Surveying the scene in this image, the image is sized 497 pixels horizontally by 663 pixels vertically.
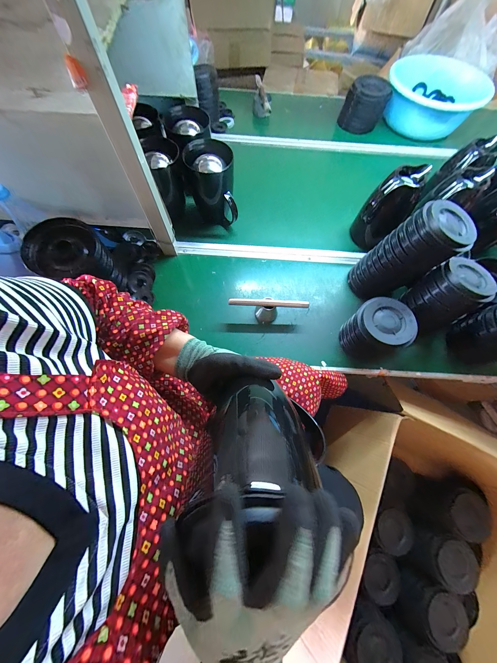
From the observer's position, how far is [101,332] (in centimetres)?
32.8

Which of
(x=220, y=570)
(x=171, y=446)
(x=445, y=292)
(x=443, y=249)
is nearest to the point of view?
(x=220, y=570)

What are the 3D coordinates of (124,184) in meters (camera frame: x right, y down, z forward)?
(-0.288, -0.340, 0.524)

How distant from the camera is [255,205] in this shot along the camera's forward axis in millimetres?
1138

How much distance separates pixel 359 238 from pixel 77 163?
777 mm

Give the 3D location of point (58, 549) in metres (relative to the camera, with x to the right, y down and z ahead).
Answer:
(-0.141, 0.161, 0.168)

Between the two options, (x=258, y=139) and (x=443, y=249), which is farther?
(x=258, y=139)

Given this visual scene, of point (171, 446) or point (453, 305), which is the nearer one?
point (171, 446)

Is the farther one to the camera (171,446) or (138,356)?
(138,356)

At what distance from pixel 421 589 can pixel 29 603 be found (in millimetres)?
943

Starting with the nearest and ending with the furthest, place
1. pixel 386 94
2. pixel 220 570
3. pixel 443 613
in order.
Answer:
pixel 220 570 → pixel 443 613 → pixel 386 94

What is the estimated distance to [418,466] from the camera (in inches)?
32.68

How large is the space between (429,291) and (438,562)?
0.745 metres

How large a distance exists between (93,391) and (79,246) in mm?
424

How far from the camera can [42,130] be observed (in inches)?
16.99

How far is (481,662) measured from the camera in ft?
1.867

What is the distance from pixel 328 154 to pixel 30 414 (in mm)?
1199

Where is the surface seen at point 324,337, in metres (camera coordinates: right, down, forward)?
(0.206, 0.016, 0.616)

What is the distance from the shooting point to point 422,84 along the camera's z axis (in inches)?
37.90

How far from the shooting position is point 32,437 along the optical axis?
172mm

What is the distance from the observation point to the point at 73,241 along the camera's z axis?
48.1 cm

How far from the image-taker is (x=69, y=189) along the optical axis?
1.832 ft

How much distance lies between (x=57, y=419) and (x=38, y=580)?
0.339 ft
